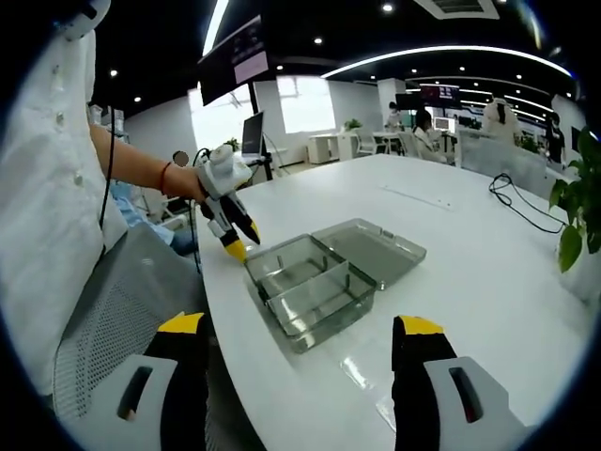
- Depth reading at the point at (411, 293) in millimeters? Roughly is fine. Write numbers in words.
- Two hundred thirty-four millimetres
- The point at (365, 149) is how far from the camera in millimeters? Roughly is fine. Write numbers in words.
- Three thousand four hundred forty-four millimetres
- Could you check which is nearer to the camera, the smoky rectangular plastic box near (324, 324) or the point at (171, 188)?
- The smoky rectangular plastic box near (324, 324)
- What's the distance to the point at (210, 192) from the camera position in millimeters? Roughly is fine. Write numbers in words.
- Two hundred ninety-eight millimetres
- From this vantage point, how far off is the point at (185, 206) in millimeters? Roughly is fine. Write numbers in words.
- Two thousand one hundred twenty-three millimetres
